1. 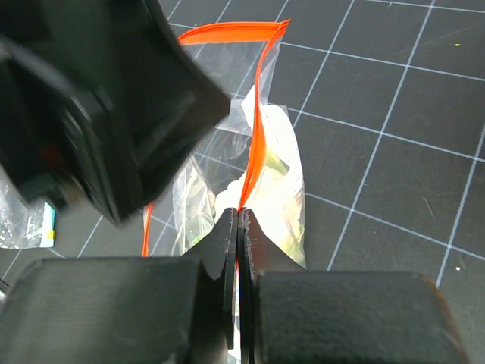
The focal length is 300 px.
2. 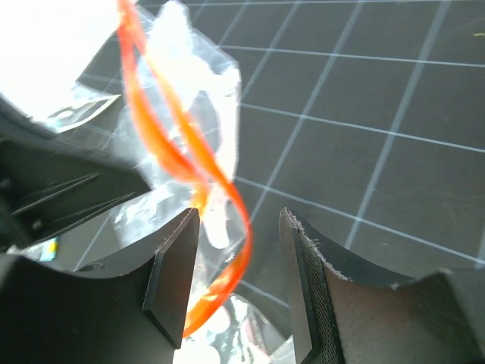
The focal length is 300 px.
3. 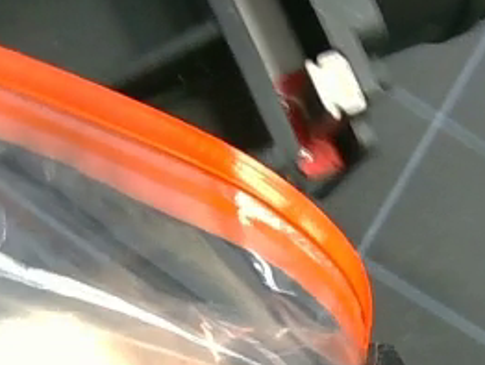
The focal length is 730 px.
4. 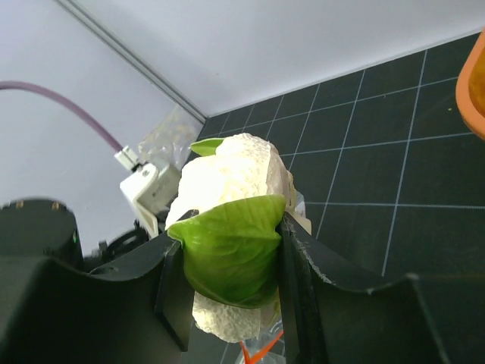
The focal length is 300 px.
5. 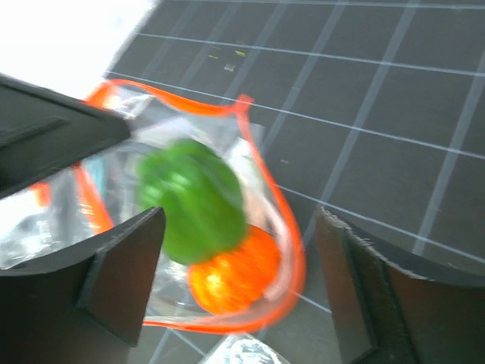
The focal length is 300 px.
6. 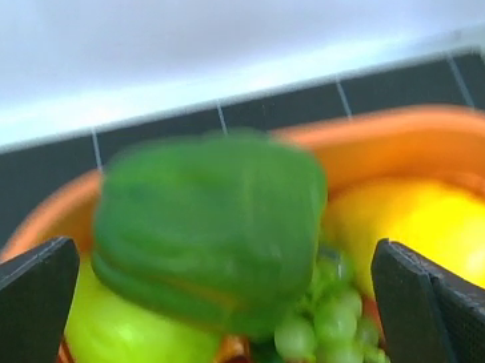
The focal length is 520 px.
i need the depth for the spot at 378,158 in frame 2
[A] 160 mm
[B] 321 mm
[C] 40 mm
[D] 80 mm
[B]
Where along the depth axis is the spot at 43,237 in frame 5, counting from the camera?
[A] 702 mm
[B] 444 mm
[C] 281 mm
[B]
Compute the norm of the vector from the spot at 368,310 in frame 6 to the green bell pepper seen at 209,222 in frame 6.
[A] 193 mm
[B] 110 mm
[B]
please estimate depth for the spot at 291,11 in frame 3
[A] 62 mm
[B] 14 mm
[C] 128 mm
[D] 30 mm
[C]
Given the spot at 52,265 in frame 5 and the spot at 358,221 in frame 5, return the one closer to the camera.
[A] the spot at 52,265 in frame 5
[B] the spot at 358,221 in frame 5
[A]
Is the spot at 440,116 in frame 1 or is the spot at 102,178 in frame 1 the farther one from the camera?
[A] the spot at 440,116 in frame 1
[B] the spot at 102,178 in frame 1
[A]
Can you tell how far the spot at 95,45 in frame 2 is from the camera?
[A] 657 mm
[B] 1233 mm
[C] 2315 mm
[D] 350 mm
[A]
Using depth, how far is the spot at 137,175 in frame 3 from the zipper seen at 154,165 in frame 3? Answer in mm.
3 mm
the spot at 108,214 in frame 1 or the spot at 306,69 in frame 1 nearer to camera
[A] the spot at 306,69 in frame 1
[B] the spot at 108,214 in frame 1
[B]
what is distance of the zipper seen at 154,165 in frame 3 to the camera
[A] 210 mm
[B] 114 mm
[B]
